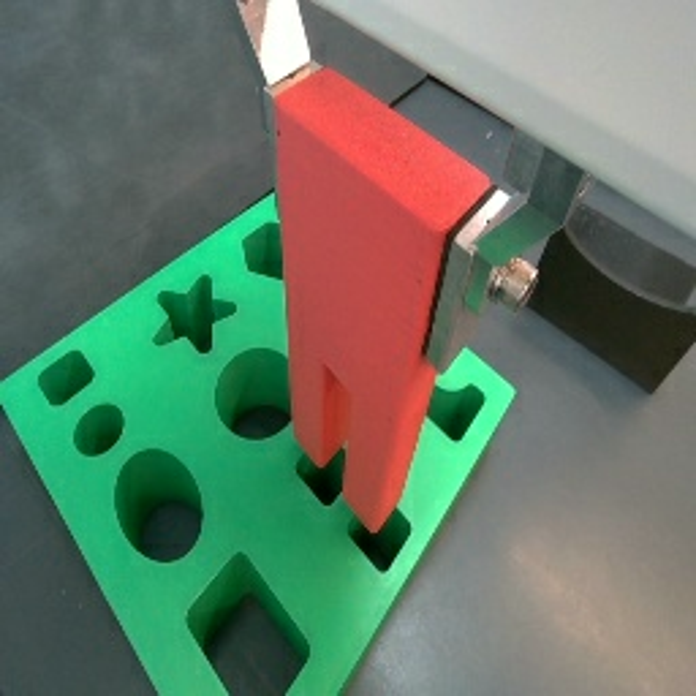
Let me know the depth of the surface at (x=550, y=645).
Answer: ~0.248 m
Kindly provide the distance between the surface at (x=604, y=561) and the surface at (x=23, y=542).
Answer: ~0.366 m
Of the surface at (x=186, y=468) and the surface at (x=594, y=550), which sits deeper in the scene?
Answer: The surface at (x=594, y=550)
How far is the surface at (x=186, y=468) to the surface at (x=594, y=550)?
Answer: ~0.262 m
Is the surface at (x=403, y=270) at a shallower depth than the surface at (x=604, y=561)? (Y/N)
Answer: Y
